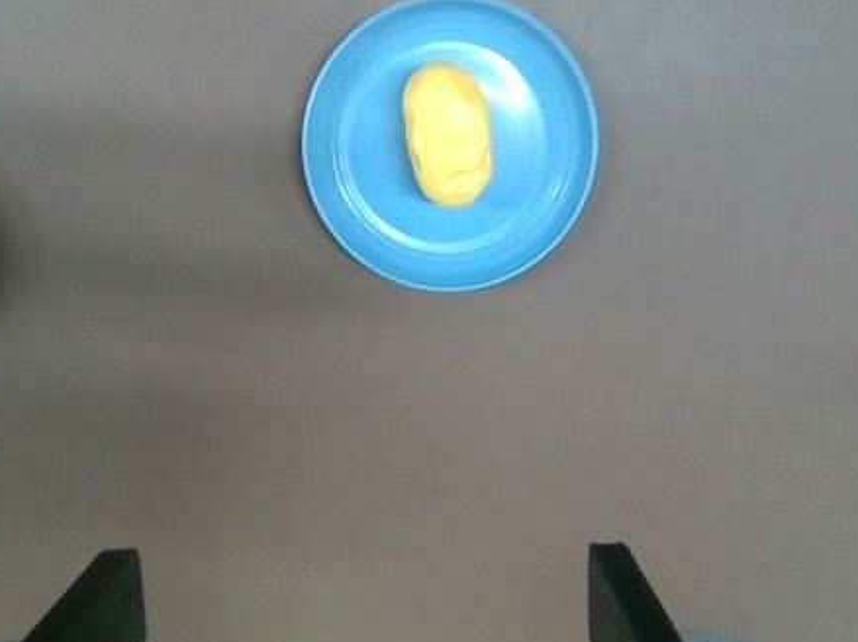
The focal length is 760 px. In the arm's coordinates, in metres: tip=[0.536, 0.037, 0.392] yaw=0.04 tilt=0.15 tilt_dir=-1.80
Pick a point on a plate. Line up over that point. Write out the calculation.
Plate: pixel (426, 245)
Going straight down, the gripper lands at: (415, 229)
Error right in the image ≈ 0.008 m
Error up in the image ≈ -0.011 m
Image right, in the arm's axes = (cos(yaw), sin(yaw)) = (cos(0.04), sin(0.04)) = (0.999, 0.040)
Image up, in the arm's axes = (-sin(yaw), cos(yaw)) = (-0.040, 0.999)
Move = error right × image right + error up × image up = 0.008 × (0.999, 0.040) + (-0.011) × (-0.040, 0.999) = (0.008, -0.011) m
Target = tip + move = (0.536, 0.037) + (0.008, -0.011) = (0.544, 0.026) m
Distance to move = √(0.008² + (-0.011)²) = 0.014 m
Lined up already (within 0.02 m)? 0.014 < 0.02, so yes
